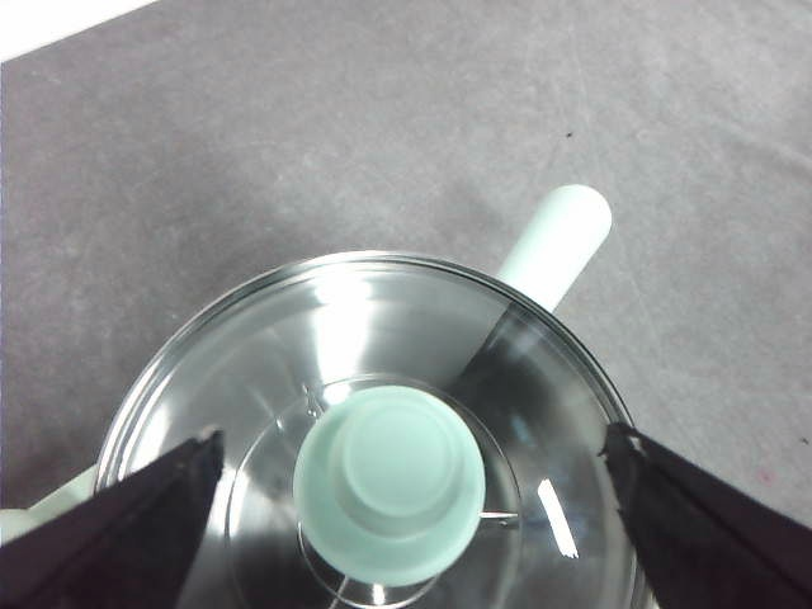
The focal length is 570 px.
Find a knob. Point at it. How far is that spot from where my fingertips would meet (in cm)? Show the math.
Where the fingertips would meet: at (420, 443), depth ≈ 12.3 cm
Knob: at (390, 482), depth ≈ 12.7 cm
Ahead = object depth - fingertip depth = 12.7 - 12.3 = 0.4 cm
Right of the fingertips ≈ -0.7 cm
Down from the fingertips ≈ 1.0 cm
Total distance = √(ahead² + right² + down²) = √(0.4² + (-0.7)² + 1.0²) = 1.3 cm
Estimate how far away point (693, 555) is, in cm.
8.9
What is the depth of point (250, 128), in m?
0.40
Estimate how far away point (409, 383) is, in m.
0.22
